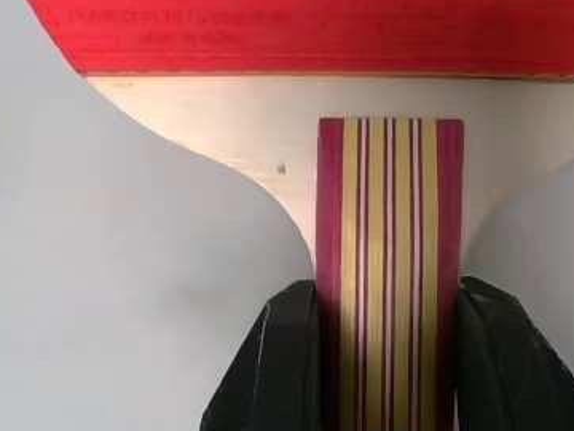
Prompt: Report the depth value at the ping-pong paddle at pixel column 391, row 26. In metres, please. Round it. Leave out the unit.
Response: 0.11

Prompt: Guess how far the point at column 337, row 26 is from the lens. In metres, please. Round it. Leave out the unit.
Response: 0.12

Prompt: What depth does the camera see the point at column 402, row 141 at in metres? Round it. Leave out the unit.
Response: 0.11

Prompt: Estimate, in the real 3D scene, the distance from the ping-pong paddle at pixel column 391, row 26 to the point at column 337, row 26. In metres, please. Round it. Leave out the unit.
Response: 0.01

